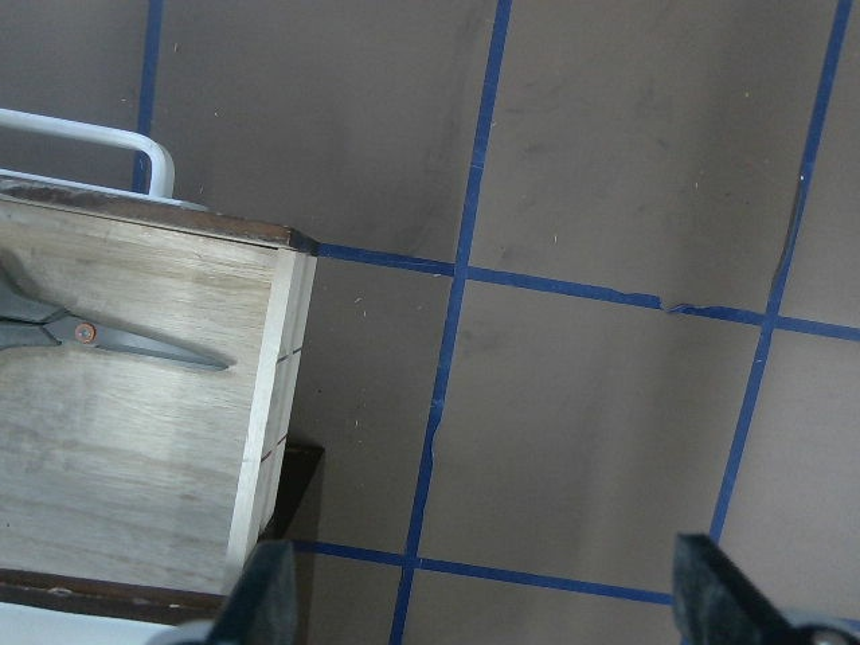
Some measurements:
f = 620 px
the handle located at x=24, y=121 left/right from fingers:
22.0 centimetres left
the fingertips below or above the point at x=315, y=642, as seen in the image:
above
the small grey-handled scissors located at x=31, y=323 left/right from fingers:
24.0 centimetres left
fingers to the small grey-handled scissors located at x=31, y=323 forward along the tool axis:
19.3 centimetres
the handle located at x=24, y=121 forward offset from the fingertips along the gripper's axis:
16.7 centimetres
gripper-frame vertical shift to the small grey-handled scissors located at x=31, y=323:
3.9 centimetres up
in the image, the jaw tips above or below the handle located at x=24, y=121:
below
